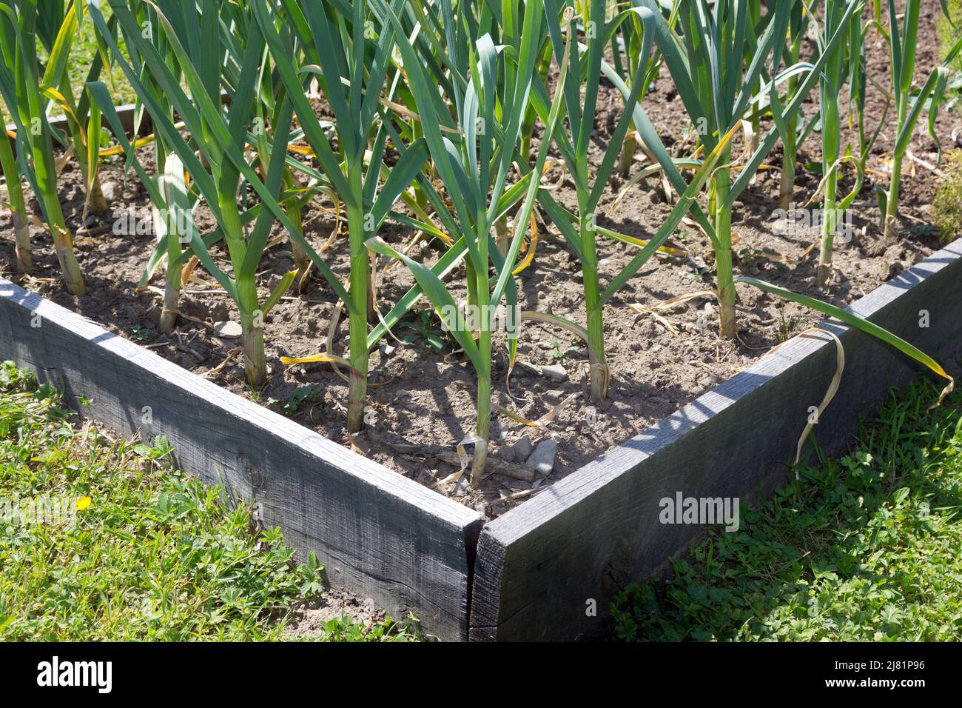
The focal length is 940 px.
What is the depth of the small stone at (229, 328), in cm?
246.5
